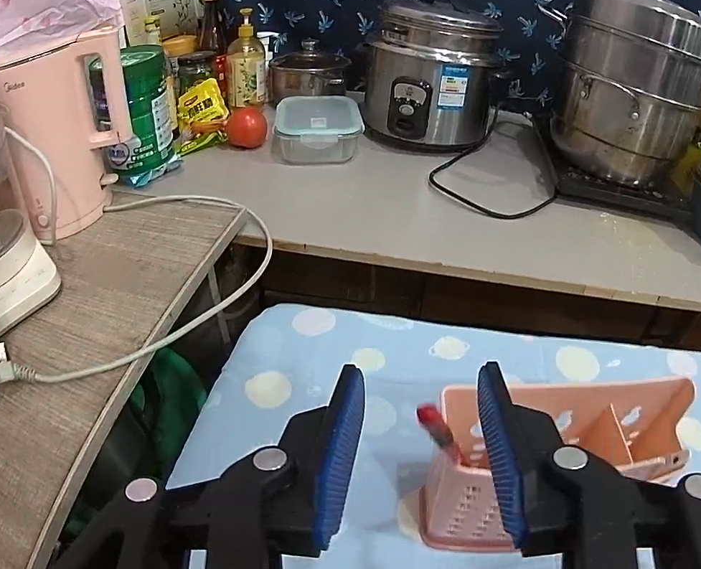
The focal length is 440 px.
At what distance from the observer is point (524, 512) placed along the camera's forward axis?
63mm

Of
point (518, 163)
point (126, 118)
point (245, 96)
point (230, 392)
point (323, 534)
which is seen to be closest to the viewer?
point (323, 534)

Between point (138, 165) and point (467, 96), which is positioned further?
point (467, 96)

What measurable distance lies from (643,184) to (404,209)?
42.6 cm

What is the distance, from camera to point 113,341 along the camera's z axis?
37.7cm

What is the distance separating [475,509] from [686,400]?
17.2 cm

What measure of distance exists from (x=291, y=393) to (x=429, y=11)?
62.0cm

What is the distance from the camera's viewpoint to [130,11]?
71.3cm

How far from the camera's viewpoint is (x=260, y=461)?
8.0 centimetres

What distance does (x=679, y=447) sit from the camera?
24.0 centimetres

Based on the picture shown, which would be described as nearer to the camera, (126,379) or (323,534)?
(323,534)

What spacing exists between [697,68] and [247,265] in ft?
2.637

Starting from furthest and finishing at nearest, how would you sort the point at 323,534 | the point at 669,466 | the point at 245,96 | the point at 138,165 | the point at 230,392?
the point at 245,96
the point at 138,165
the point at 230,392
the point at 669,466
the point at 323,534

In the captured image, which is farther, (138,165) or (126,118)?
(138,165)

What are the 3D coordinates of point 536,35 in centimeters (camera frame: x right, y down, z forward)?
(40.2, -56.2, 81.4)

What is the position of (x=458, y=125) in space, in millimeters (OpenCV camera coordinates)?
(184, -281, 724)

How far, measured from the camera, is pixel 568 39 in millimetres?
585

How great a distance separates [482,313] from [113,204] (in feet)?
1.867

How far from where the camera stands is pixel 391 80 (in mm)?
691

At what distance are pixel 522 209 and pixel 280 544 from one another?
65.2 centimetres

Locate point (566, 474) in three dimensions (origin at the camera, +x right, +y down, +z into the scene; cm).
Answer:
(3.7, 3.5, 6.7)

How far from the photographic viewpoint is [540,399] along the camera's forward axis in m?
0.261

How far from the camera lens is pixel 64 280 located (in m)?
0.439
